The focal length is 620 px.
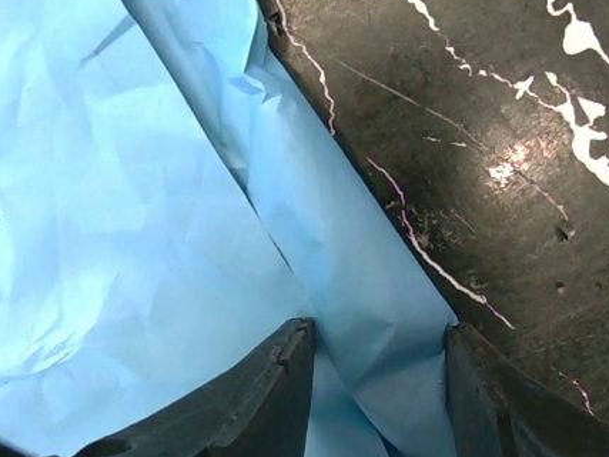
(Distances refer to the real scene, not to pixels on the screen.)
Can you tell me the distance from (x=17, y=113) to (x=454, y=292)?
0.105 meters

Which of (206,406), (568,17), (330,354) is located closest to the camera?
(206,406)

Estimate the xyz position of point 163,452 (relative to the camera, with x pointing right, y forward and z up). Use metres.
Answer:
(-0.016, 0.073, -0.026)

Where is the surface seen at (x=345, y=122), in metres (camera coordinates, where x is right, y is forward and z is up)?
(0.009, 0.137, 0.023)

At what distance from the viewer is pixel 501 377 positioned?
0.100m

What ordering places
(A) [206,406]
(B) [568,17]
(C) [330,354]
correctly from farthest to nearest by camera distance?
1. (C) [330,354]
2. (B) [568,17]
3. (A) [206,406]

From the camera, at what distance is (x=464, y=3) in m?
0.127

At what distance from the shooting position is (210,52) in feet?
0.442

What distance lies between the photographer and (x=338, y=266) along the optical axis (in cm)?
13.7

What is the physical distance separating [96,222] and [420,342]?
8.0 centimetres

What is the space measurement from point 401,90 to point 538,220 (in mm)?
43

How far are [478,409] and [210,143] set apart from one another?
0.268 feet

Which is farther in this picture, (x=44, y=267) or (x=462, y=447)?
(x=44, y=267)

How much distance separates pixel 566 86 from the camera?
0.129m

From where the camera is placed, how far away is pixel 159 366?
15.6cm

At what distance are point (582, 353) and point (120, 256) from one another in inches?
4.50

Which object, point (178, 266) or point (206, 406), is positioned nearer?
point (206, 406)

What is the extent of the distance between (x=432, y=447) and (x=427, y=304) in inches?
1.48

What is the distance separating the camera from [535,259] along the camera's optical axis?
0.140 metres

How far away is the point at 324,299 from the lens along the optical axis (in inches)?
5.56

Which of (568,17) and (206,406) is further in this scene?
(568,17)

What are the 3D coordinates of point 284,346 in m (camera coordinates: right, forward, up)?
(-0.004, 0.124, -0.024)

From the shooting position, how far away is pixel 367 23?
0.131 meters
